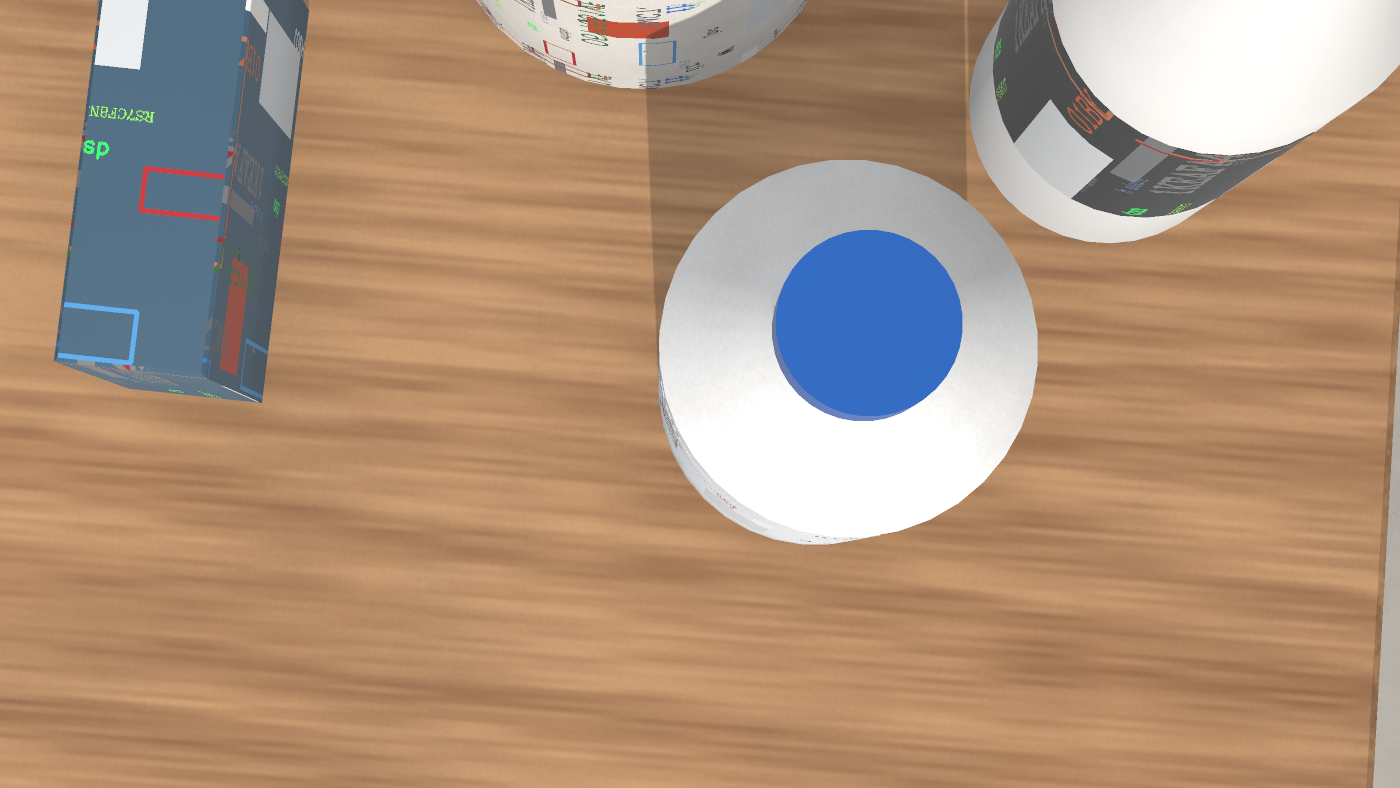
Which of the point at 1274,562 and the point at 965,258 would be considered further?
the point at 1274,562

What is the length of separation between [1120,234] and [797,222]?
0.125 metres

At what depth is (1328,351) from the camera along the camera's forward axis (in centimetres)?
55.1

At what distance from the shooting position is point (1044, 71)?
18.09 inches

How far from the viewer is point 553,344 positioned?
1.799 feet

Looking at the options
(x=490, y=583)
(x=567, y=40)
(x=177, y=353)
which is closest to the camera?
(x=177, y=353)

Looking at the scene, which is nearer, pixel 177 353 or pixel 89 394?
pixel 177 353

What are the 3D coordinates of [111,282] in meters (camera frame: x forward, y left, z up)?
(0.477, 0.110, 0.021)

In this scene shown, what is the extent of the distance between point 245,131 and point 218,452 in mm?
85

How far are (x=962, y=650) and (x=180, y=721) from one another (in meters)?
0.167

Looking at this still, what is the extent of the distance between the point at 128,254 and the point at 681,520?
0.135 m

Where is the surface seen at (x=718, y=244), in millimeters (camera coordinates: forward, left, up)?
(445, -3, 26)

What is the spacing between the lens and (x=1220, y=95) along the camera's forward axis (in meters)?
0.406

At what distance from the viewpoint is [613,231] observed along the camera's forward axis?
1.805 feet

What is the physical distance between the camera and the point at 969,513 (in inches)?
21.54

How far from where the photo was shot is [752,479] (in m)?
0.442

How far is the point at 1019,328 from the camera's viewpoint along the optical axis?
445 millimetres
